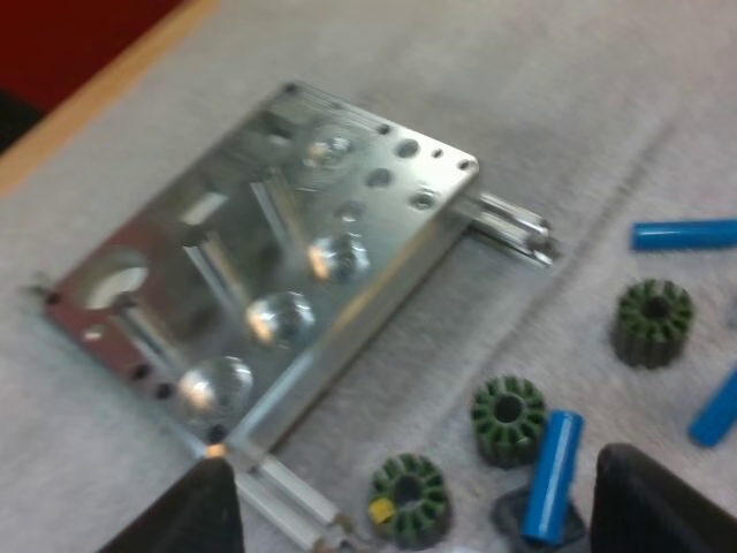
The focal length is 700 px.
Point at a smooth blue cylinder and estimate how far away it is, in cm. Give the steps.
Location: (544, 524)
Edge pixels: (536, 473), (572, 479)
Size in pixels = √((572 − 536)² + (479 − 473)²) = 36 px
Real size ≈ 1.8 cm
Depth = focal length × real size ÷ size in pixels = 700 × 1.8 ÷ 36 = 35.0 cm
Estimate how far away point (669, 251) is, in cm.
45.3
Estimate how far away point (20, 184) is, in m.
0.621
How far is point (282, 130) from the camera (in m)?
0.515
